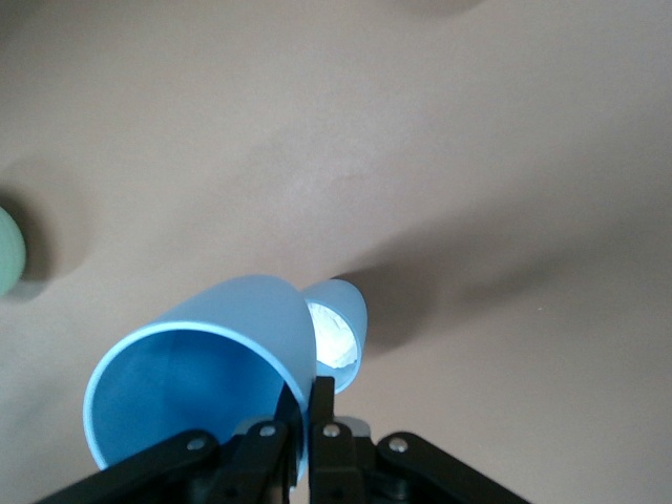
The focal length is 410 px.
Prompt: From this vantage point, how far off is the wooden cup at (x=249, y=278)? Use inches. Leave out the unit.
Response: no wooden cup in view

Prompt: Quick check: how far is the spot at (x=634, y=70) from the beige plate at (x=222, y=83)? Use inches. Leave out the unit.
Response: not found

Prompt: What is the distance between the cup at (x=209, y=368) and the spot at (x=606, y=395), measured point to point? Use inches. Leave out the unit.
Response: 13.8

